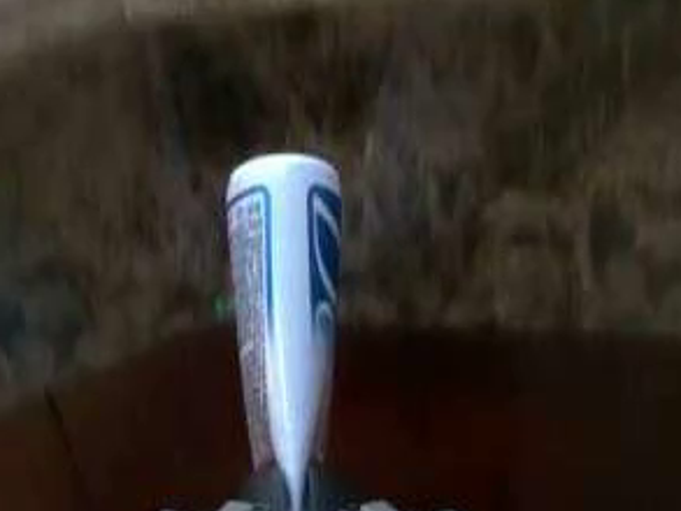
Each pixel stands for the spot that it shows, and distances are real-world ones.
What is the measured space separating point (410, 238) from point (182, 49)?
15.1cm

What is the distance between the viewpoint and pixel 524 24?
36.2 centimetres

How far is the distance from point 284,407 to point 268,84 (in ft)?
0.684

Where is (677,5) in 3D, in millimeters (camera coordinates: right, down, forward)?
(145, -82, 348)

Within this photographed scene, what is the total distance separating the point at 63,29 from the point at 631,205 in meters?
0.290

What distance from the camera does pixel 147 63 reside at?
0.379 meters

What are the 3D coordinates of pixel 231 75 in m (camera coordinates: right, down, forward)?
(-0.056, -0.069, 0.383)

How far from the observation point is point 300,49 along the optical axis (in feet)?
1.229

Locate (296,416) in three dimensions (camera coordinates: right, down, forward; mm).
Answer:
(-12, 32, 203)

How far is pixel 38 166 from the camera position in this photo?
39.4 cm

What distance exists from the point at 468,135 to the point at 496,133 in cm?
1.4

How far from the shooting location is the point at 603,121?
38.3 centimetres

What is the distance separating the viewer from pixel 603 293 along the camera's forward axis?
1.442 ft

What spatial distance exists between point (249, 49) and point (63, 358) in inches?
7.87

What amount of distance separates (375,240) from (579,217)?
0.109 metres

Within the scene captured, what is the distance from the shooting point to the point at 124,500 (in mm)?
672

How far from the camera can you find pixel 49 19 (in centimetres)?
33.5

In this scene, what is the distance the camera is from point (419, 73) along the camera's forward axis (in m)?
0.380
